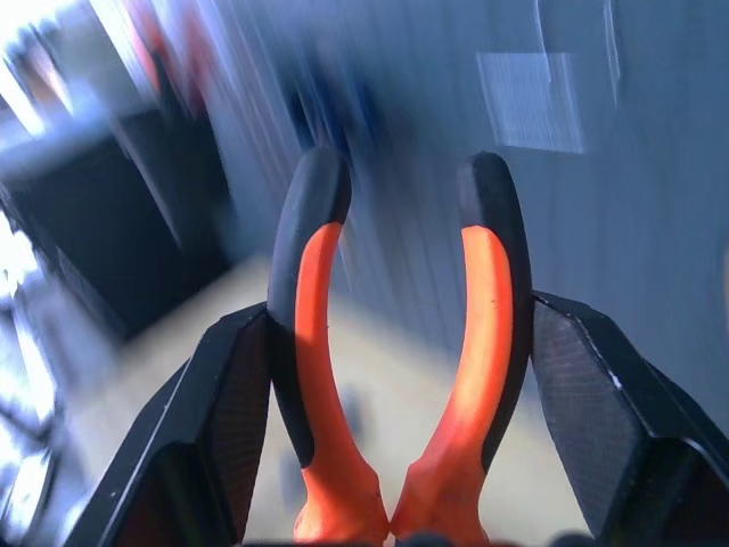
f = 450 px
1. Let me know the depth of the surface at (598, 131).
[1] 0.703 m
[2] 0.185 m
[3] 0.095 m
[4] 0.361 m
2
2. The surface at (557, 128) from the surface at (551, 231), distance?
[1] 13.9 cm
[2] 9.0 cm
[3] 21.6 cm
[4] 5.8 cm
4
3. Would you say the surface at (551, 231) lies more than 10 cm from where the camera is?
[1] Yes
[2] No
1
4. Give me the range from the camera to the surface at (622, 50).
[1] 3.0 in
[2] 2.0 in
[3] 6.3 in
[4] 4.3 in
3
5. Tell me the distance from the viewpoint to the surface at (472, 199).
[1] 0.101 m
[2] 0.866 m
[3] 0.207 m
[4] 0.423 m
1
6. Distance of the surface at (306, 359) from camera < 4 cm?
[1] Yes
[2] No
2
